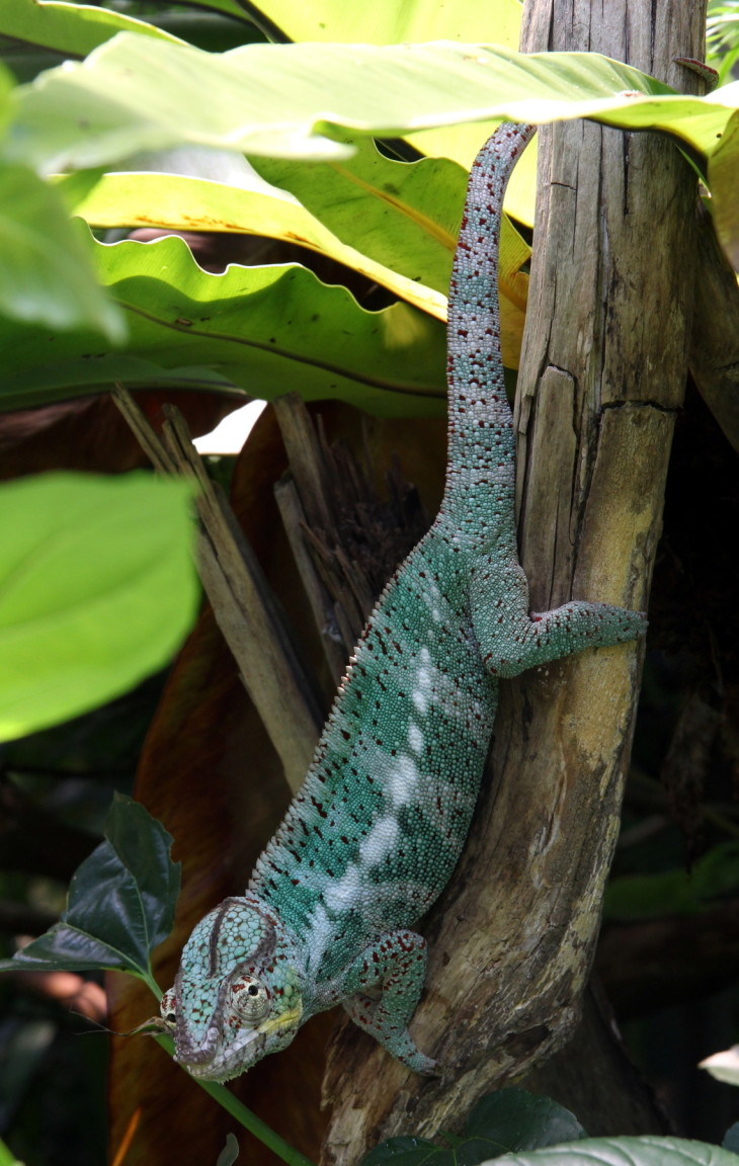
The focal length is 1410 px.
nearer the camera, the glossy leaf @ (326,97) or the surface at (2,255): the surface at (2,255)
the surface at (631,11) distance to camera: 624 mm
the glossy leaf @ (326,97) to the surface at (21,299) dist: 139 mm
distance camera to the surface at (21,299): 325 mm
the surface at (586,199) depth value: 616 mm
